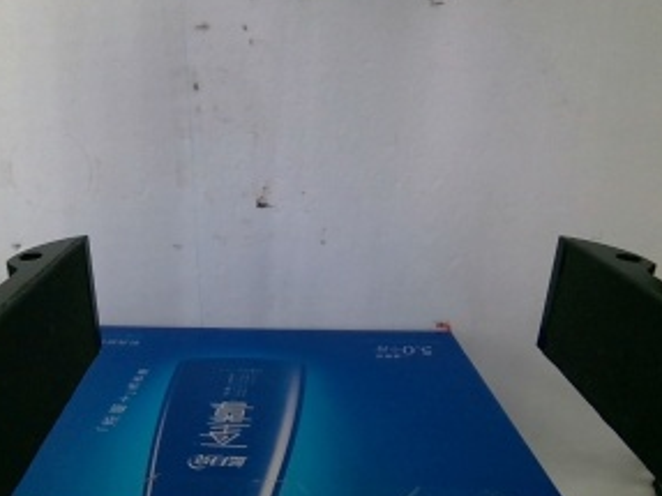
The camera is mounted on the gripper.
Prompt: Estimate the distance from the camera to the spot at <471, 490>. Report lengths in centimetres. No need to be exact.
Response: 18

Prompt: Of the two, the spot at <26, 77> and the spot at <630, 411>, which one is farther back?
Response: spot at <26, 77>

Prompt: distance camera the spot at <607, 81>
Report lengths in centimetres. No need to be exact.
Response: 29

Prompt: Checking: how far is the spot at <568, 153> from my camera right now (centimetres)? No need to be exact.
Response: 30

